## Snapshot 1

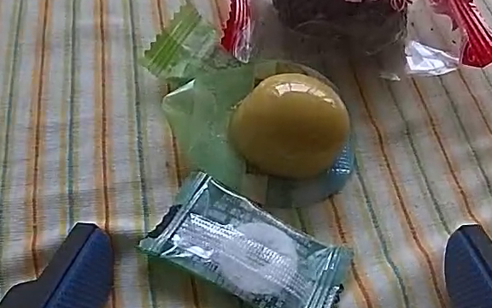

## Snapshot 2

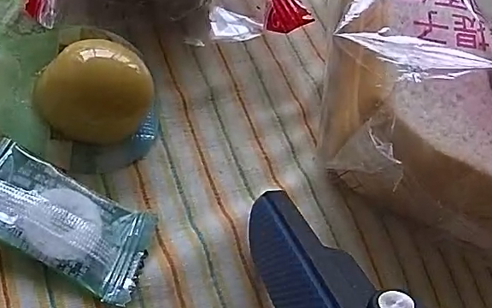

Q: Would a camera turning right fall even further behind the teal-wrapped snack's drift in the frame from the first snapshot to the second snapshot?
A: yes
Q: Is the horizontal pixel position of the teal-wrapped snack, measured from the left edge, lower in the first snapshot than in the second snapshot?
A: no
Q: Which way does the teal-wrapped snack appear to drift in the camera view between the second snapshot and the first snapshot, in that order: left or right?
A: right
